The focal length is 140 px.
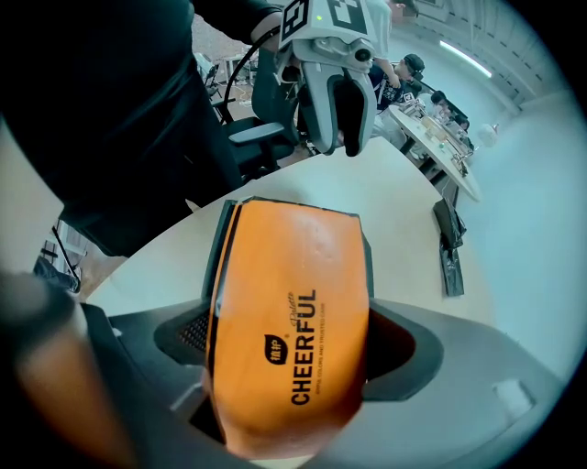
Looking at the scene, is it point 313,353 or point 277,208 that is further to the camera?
point 277,208

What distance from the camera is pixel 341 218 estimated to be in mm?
110

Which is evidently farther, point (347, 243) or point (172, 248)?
point (172, 248)

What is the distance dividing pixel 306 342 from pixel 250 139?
0.60 meters

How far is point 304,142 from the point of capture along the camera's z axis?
1.44 m

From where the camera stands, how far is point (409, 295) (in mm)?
196

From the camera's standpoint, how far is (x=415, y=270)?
0.22 meters

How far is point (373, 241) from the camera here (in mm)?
230

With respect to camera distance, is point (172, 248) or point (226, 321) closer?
point (226, 321)

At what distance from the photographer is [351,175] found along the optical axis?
288mm

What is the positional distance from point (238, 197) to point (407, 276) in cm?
34.9

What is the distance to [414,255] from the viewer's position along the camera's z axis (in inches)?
9.00

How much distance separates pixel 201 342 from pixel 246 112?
8.135ft

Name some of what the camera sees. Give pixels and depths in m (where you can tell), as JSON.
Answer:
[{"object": "ceiling strip light", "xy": [462, 57]}, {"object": "orange tissue pack", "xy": [288, 267], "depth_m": 0.093}]

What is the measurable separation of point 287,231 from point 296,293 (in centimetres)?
4.4

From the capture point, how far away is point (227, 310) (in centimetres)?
7.6

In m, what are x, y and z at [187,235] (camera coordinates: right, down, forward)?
(-0.177, 0.008, 0.200)

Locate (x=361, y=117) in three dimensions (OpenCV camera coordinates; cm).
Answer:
(8.7, -14.3, 13.4)
